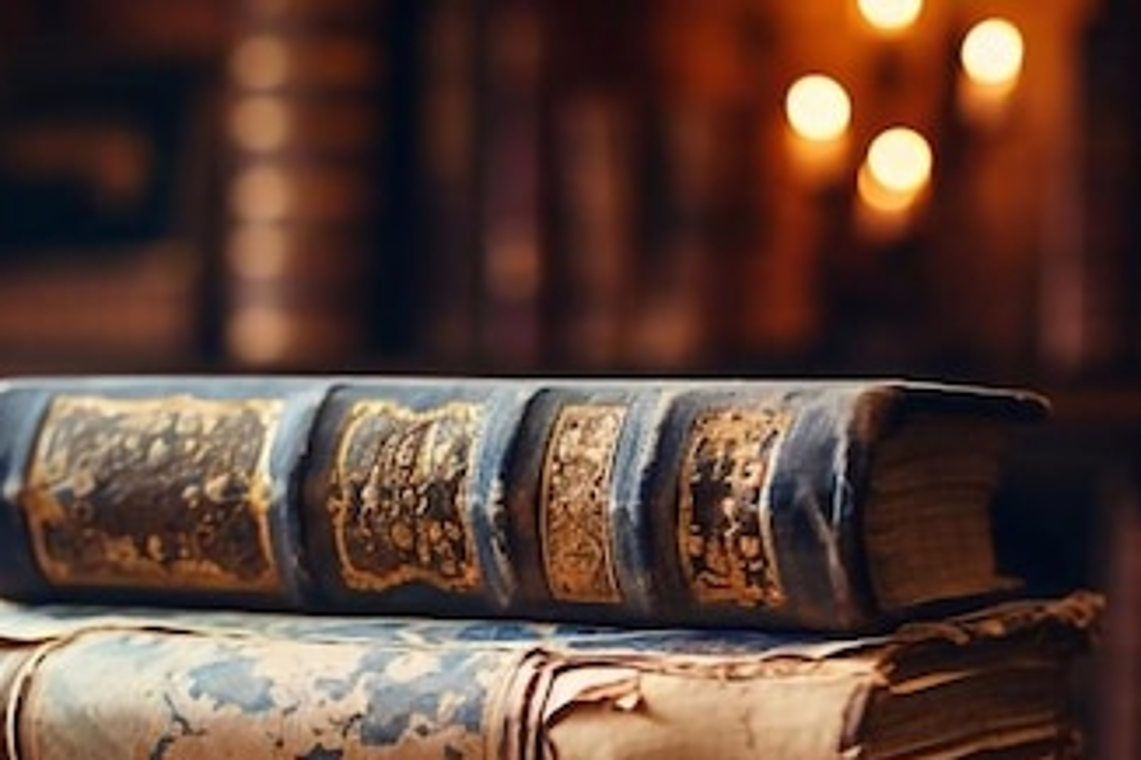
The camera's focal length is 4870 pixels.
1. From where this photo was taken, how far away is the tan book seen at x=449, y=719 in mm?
About 843 millimetres.
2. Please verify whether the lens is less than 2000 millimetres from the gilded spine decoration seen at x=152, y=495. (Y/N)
Y.
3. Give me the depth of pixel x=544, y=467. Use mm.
About 862 millimetres.
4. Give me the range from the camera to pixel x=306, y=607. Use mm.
About 892 millimetres.
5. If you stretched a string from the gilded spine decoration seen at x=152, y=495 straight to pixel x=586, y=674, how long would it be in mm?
About 105 millimetres.
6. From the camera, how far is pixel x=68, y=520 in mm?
About 907 millimetres.
